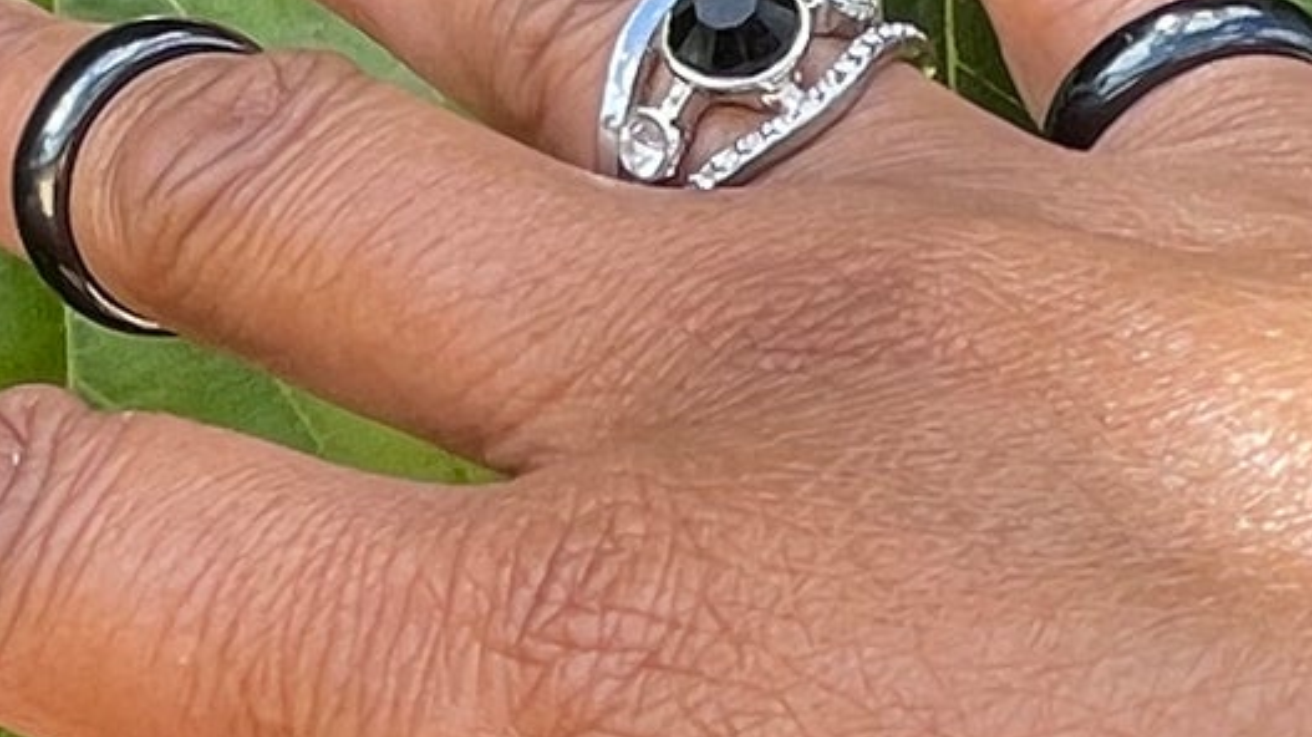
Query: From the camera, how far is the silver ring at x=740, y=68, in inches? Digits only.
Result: 10.1
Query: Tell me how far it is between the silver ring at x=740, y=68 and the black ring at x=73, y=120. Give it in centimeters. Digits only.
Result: 3.8
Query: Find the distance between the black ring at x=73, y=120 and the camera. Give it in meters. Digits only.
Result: 0.237
